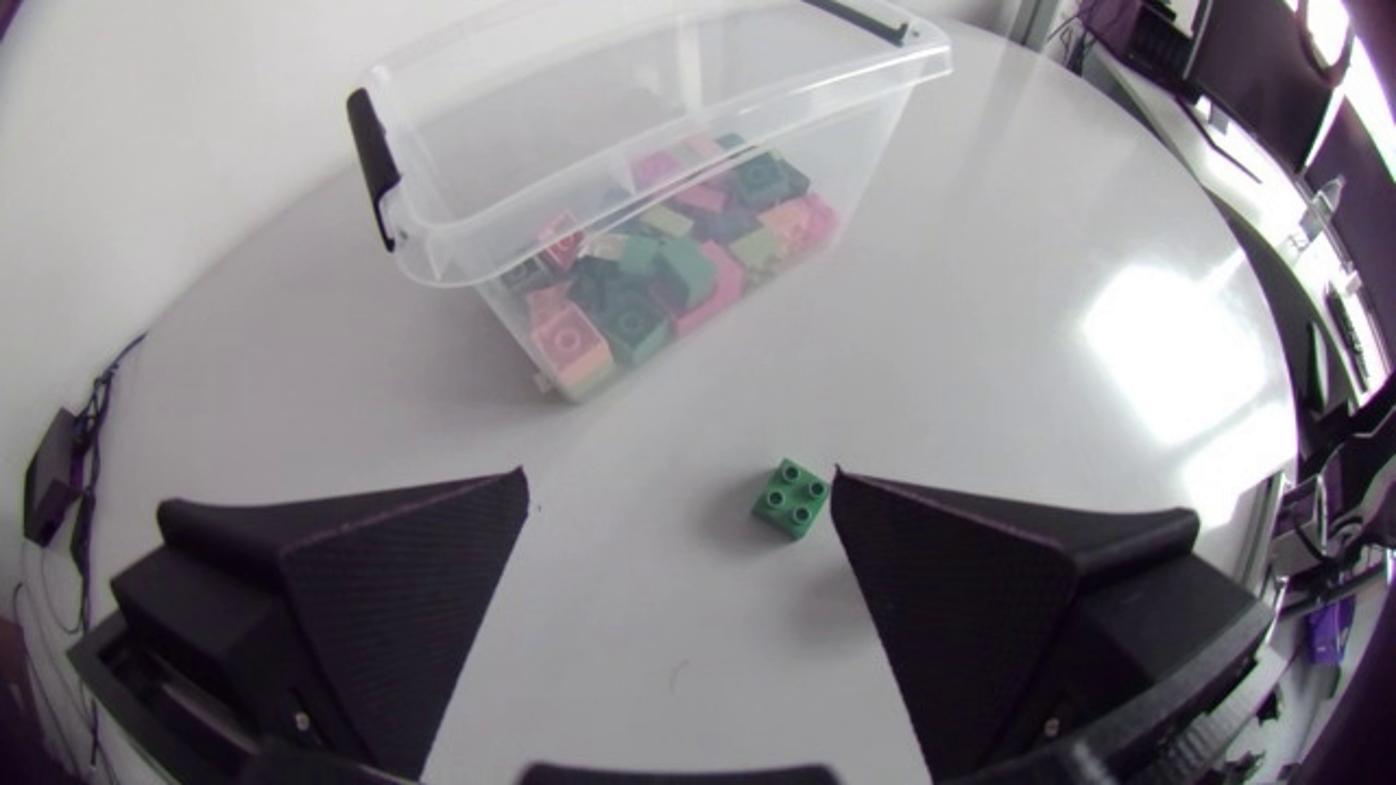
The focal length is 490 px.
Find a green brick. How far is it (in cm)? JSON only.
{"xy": [790, 500], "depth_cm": 24.3}
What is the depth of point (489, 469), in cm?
27.4
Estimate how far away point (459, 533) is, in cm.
8.0
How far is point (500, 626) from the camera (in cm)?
22.9
